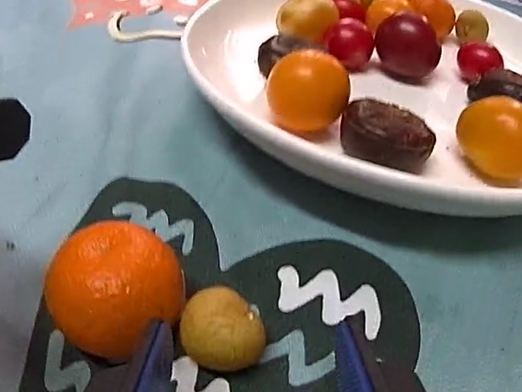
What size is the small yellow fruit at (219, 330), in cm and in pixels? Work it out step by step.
Real size ≈ 2.9 cm
Endpoints: (187, 301), (256, 363)
Size in the image = √((256 - 187)² + (363 - 301)²) = 93 px
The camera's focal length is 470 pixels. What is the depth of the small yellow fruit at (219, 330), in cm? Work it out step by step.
Distance = focal length · real size / size in the image = 470 · 2.9 / 93 = 14.7 cm
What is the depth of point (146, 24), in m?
0.32
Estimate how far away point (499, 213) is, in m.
0.16
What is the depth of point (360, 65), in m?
0.26
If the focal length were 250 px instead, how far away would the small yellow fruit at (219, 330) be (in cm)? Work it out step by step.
Distance = focal length · real size / size in the image = 250 · 2.9 / 93 = 7.8 cm
